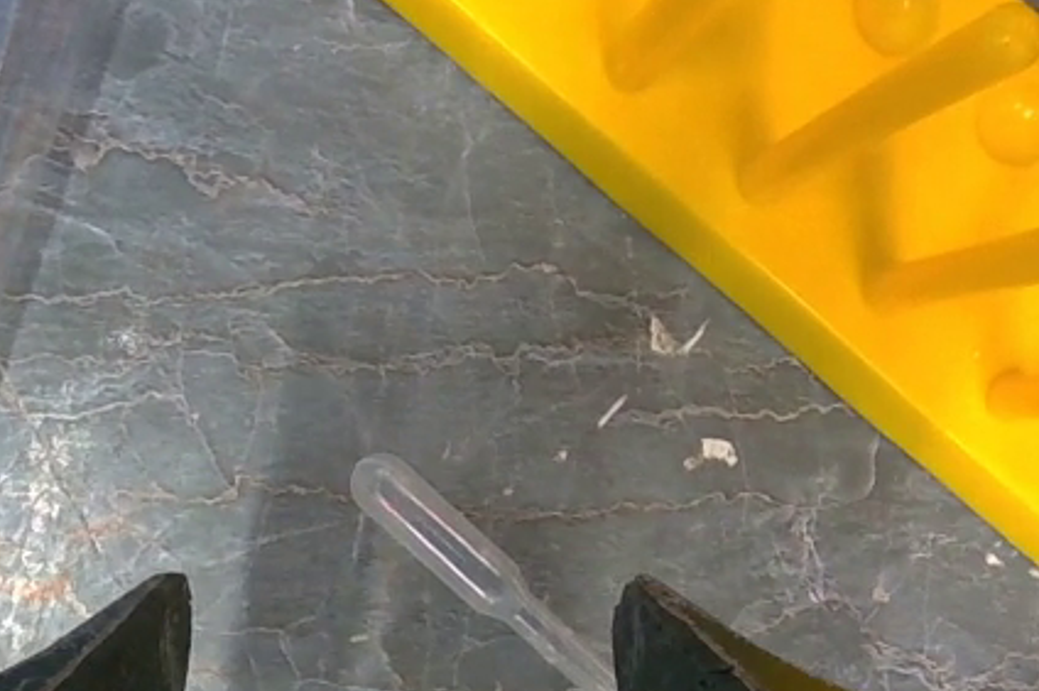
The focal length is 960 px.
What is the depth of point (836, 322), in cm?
17.9
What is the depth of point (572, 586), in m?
0.191
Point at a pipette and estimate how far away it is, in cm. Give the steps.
Pixel: (393, 493)
Edges: (474, 609), (515, 564)
Apparent size = sqrt((515 - 474)^2 + (609 - 564)^2) = 61 px
True size ≈ 1.2 cm
Distance = focal length * true size / apparent size = 960 * 1.2 / 61 = 18.9 cm
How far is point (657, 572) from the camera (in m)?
0.193
